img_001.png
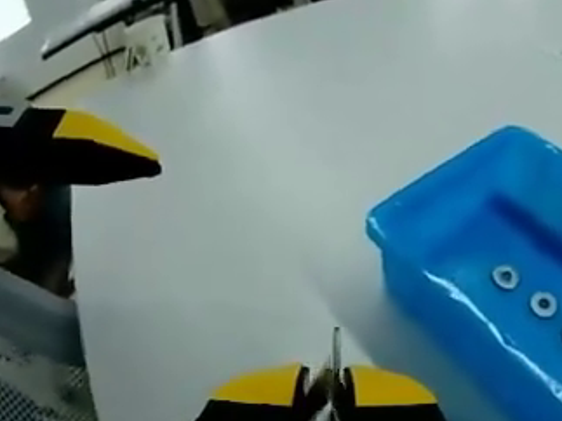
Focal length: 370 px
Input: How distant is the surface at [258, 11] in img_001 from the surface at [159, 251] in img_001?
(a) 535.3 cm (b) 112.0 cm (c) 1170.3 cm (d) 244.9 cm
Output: d
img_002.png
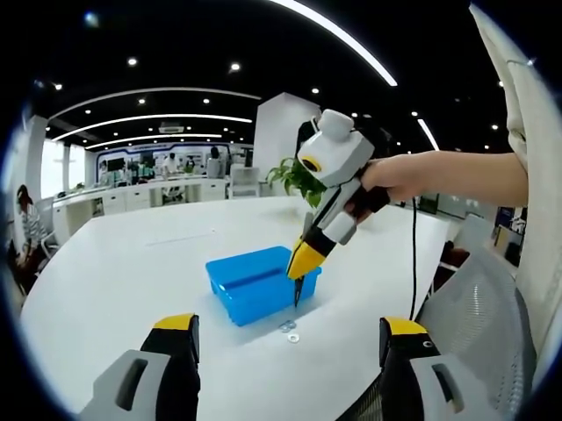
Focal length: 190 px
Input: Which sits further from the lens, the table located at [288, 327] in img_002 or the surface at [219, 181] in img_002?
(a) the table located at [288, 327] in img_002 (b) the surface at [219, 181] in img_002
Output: b
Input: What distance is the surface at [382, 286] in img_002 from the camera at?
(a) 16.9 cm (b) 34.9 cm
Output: b
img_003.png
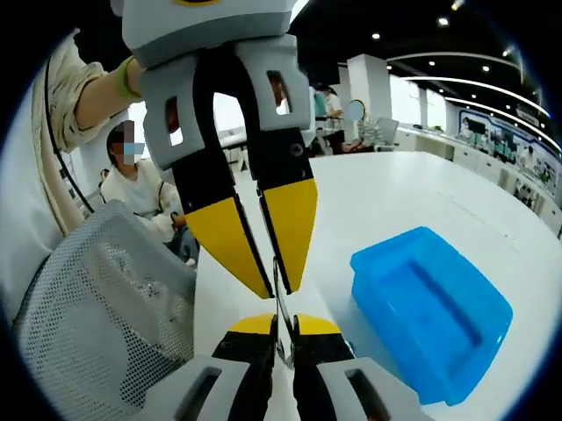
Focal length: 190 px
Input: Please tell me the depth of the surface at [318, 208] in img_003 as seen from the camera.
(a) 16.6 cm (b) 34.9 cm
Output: b
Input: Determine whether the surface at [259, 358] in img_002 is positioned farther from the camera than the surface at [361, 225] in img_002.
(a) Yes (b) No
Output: b
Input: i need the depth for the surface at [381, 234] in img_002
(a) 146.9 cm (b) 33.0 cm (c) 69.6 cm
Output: c
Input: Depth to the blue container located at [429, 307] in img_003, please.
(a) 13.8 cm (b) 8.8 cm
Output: a
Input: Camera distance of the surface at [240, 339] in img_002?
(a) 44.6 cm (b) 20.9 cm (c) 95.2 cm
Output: b
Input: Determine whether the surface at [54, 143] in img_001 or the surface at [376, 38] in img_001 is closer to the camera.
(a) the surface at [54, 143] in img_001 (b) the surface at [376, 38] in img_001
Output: a
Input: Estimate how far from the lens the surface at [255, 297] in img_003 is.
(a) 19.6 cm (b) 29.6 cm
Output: a
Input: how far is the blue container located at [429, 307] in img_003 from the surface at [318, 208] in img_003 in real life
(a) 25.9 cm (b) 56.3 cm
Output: a
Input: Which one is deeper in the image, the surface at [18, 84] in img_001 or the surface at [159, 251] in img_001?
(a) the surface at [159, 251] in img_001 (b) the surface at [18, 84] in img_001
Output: b
